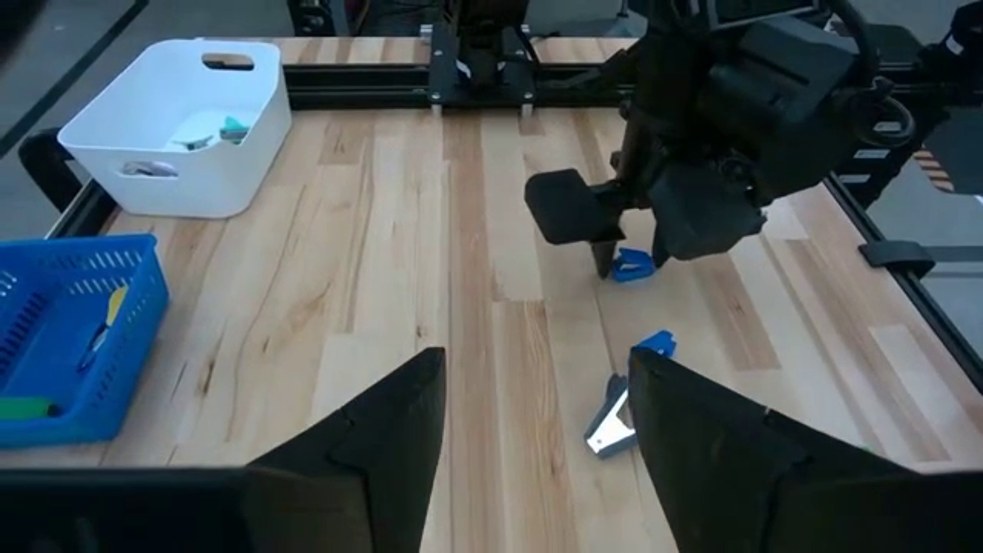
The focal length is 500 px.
The white bin at (169, 100) is approximately 22 cm in width.
In this photo, of the white bin at (169, 100) and the blue basket at (63, 275), the more distant one is the white bin.
